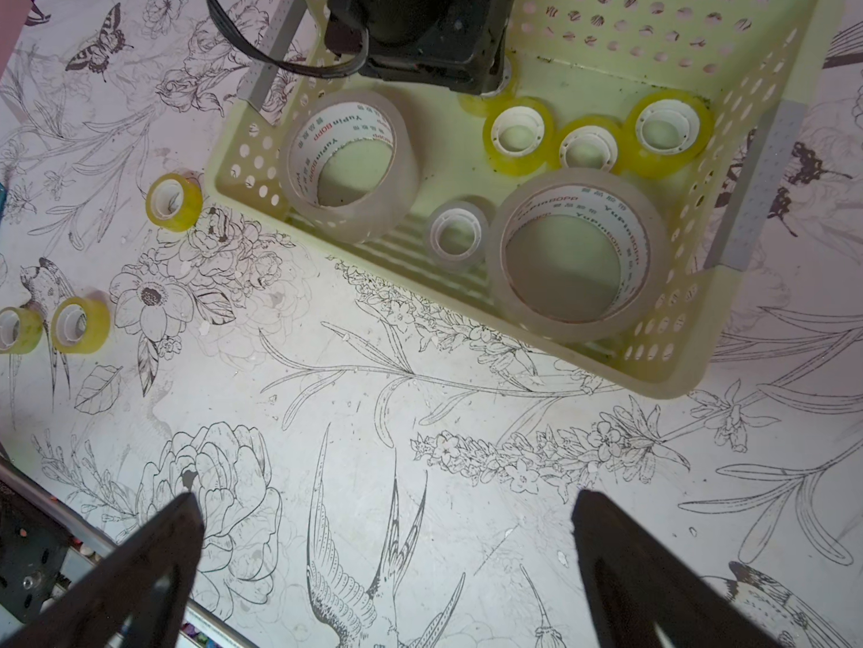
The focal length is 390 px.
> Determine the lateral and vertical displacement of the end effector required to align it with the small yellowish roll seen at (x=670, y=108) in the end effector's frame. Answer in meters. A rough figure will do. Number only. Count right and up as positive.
[0.18, 0.08]
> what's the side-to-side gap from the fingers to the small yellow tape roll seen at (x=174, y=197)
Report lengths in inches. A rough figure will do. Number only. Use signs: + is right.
-8
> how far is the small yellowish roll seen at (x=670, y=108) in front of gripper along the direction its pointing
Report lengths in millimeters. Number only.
219
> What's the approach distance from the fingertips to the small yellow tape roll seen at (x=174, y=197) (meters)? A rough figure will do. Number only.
0.30
